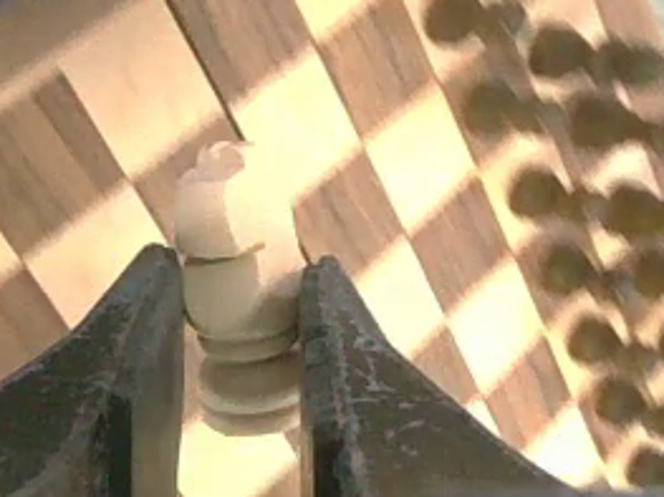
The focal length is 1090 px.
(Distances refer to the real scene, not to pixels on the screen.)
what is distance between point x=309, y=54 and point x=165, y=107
~0.041 m
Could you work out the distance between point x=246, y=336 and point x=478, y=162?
~0.177 m
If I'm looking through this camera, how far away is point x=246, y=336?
~0.142 m
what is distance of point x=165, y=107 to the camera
~0.246 m
